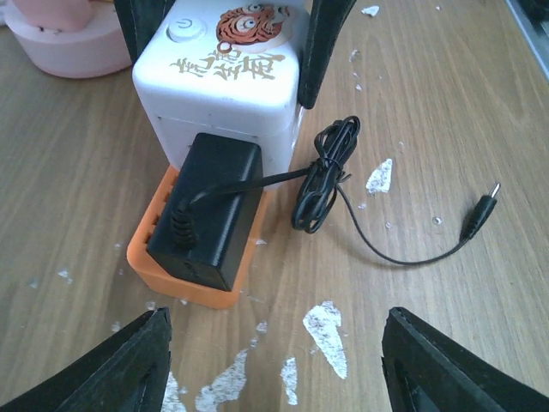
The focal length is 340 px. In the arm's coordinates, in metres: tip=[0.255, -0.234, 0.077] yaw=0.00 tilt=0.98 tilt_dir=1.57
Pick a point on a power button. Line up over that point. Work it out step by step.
Power button: at (182, 29)
Going straight down, the gripper lands at: (276, 359)
Error right in the image ≈ -0.032 m
Error up in the image ≈ 0.096 m
Image right, in the arm's axes = (cos(yaw), sin(yaw)) = (cos(0.00), sin(0.00)) = (1.000, 0.000)
Image up, in the arm's axes = (-sin(yaw), cos(yaw)) = (0.000, 1.000)
Move = error right · image right + error up · image up = -0.032 · (1.000, 0.000) + 0.096 · (0.000, 1.000) = (-0.032, 0.096) m
New position = tip + move = (0.255, -0.234) + (-0.032, 0.096) = (0.223, -0.138) m
Distance to move = √((-0.032)² + 0.096²) = 0.101 m
Already lined up (within 0.02 m)? 0.101 ≥ 0.02, so no
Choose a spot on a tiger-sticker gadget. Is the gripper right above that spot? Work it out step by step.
Tiger-sticker gadget: at (252, 29)
Going straight down, the gripper lands at: (276, 359)
Error right in the image ≈ -0.007 m
Error up in the image ≈ 0.098 m
Image right, in the arm's axes = (cos(yaw), sin(yaw)) = (cos(0.00), sin(0.00)) = (1.000, 0.000)
Image up, in the arm's axes = (-sin(yaw), cos(yaw)) = (0.000, 1.000)
Move = error right · image right + error up · image up = -0.007 · (1.000, 0.000) + 0.098 · (0.000, 1.000) = (-0.007, 0.098) m
New position = tip + move = (0.255, -0.234) + (-0.007, 0.098) = (0.248, -0.136) m
Distance to move = √((-0.007)² + 0.098²) = 0.098 m
Lined up (within 0.02 m)? 0.098 ≥ 0.02, so no
